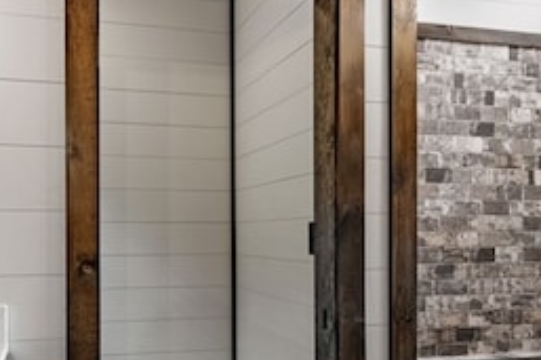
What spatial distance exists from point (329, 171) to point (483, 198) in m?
2.12

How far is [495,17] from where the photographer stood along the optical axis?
3.92m

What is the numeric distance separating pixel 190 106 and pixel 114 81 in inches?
17.2

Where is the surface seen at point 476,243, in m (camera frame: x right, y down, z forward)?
(1.19, 0.39, 3.75)

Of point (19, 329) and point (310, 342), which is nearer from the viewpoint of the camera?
point (19, 329)

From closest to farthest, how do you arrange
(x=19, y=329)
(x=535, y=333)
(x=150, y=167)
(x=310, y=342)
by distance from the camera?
(x=19, y=329) < (x=310, y=342) < (x=150, y=167) < (x=535, y=333)

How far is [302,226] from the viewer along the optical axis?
2.42 meters

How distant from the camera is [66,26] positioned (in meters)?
1.61

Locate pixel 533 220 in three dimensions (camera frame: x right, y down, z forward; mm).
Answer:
(1558, 265, 3909)

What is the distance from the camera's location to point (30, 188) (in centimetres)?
156

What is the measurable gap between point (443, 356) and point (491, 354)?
317mm

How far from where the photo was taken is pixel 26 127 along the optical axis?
1.56 metres

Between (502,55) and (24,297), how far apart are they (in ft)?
10.8

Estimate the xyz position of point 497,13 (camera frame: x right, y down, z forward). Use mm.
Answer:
(1314, -972, 3926)

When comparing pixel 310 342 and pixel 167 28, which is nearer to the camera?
pixel 310 342

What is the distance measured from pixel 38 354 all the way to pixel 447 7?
318 centimetres

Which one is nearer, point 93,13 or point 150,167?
point 93,13

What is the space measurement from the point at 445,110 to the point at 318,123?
1.90 metres

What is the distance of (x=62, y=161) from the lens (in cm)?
159

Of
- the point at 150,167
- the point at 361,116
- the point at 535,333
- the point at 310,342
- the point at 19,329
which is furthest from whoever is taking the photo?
the point at 535,333

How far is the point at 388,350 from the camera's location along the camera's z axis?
75.6 inches

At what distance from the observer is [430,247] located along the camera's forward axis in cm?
365

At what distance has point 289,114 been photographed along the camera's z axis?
2551mm
